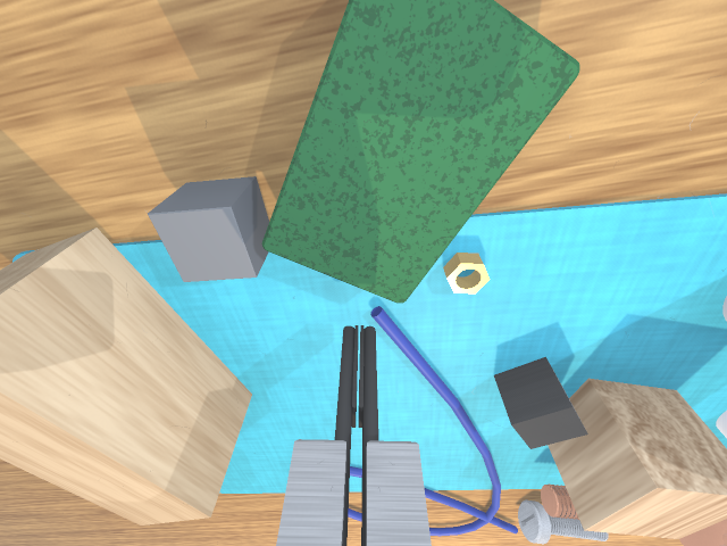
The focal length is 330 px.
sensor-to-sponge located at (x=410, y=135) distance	88 millimeters
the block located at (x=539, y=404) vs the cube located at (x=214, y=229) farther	the block
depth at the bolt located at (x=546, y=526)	276 millimeters
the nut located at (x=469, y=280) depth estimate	145 millimeters
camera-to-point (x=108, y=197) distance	132 millimeters
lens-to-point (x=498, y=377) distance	187 millimeters
